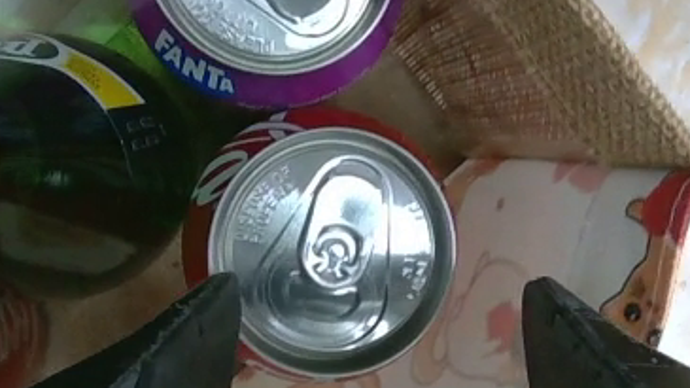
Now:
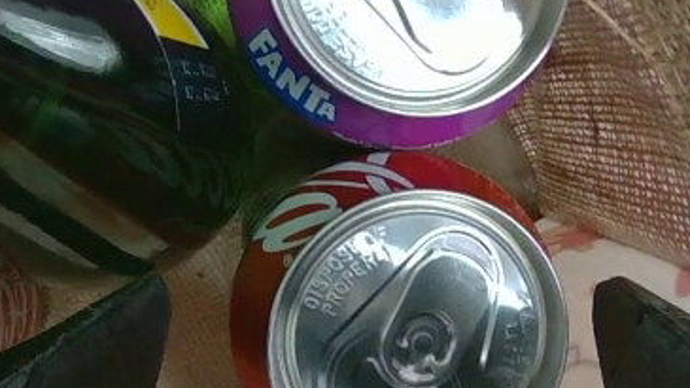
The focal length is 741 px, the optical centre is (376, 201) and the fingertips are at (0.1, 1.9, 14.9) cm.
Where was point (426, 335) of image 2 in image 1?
[336, 244]
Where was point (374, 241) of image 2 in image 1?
[281, 178]
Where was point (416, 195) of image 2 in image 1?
[306, 136]
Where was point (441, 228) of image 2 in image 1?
[333, 158]
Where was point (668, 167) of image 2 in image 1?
[519, 73]
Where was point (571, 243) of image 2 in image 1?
[482, 171]
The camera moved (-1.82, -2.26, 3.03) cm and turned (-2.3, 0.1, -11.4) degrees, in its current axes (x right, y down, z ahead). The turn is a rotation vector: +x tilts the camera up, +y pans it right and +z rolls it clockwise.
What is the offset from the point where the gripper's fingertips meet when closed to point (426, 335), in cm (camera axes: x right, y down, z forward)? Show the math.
Same point in image 1: (336, 244)
Lens distortion: small
With the camera's turn undone = (336, 244) rotated by (2.3, -0.1, 11.4) degrees = (330, 206)
Disparity in y = 206 - 335 = -129 px
Pixels from centre = 206 - 201 = 5 px
Depth = (focal length · move down - pixels from centre · move ahead) / disparity = (741 · (-2.26) - 5 · 3.03) / (-129) = (-1674.66 - 15.15) / (-129) = -1689.81 / (-129) = 13.1 cm
Right of the camera = (x - centre x) · depth / focal length = (426 - 376) · 13.1 / 741 = 0.9 cm
Down from the camera = (y - centre y) · depth / focal length = (335 - 201) · 13.1 / 741 = 2.4 cm
Offset = (right, down, depth) - fingertips = (0.9, 2.4, 13.1) - (0.1, 1.9, 14.9) = (0.8, 0.5, -1.8) cm
Would closing now pinch that exact spot? maybe
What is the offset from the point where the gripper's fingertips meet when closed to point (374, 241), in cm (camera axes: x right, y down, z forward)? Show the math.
Same point in image 1: (281, 178)
Lens distortion: small
With the camera's turn undone = (281, 178) rotated by (2.3, -0.1, 11.4) degrees = (289, 130)
Disparity in y = 130 - 241 = -111 px
Pixels from centre = 130 - 201 = -71 px
Depth = (focal length · move down - pixels from centre · move ahead) / disparity = (741 · (-2.26) - (-71) · 3.03) / (-111) = (-1674.66 - (-215.13)) / (-111) = -1459.53 / (-111) = 13.1 cm
Right of the camera = (x - centre x) · depth / focal length = (374 - 376) · 13.1 / 741 = 0.0 cm
Down from the camera = (y - centre y) · depth / focal length = (241 - 201) · 13.1 / 741 = 0.7 cm
Offset = (right, down, depth) - fingertips = (0.0, 0.7, 13.1) - (0.1, 1.9, 14.9) = (-0.1, -1.2, -1.8) cm
Would closing now pinch that exact spot? no
